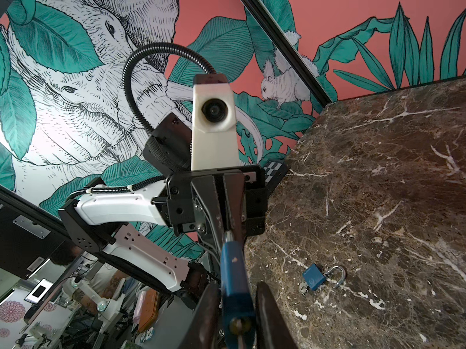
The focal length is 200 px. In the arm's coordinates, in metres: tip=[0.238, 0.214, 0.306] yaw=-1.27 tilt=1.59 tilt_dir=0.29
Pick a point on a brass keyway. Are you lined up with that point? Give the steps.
Brass keyway: pixel (236, 326)
Going straight down, the gripper lands: below the picture
Error right in the picture: about 0.009 m
Error up in the picture: about -0.019 m (measured in the arm's xy plane; from this camera angle, the point appears above the landing spot)
Picture right, in the arm's axes = (cos(yaw), sin(yaw)) = (cos(-1.27), sin(-1.27)) = (0.296, -0.955)
Picture up, in the arm's axes = (-sin(yaw), cos(yaw)) = (0.955, 0.296)
Move = error right * picture right + error up * picture up = 0.009 * (0.296, -0.955) + (-0.019) * (0.955, 0.296) = (-0.015, -0.014) m
Goal = tip + move = (0.238, 0.214) + (-0.015, -0.014) = (0.223, 0.200) m
Distance to move = sqrt((-0.015)^2 + (-0.014)^2) = 0.021 m
Lined up (within 0.02 m)? 0.021 >= 0.02, so no
